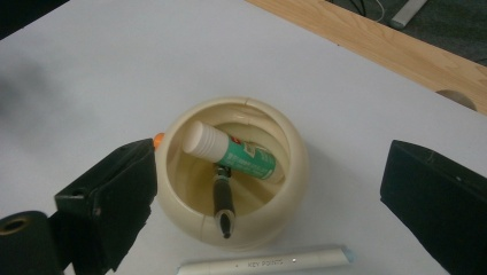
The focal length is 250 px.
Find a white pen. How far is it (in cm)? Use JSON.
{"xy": [333, 257], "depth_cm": 20.5}
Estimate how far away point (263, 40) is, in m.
0.338
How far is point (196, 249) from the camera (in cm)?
22.3
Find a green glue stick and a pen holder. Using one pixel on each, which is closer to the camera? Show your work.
Green glue stick: at (208, 144), depth: about 18.0 cm
Pen holder: at (240, 119), depth: about 20.1 cm
Compare the depths: 18.0 < 20.1
Answer: green glue stick
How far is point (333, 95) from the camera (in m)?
0.289
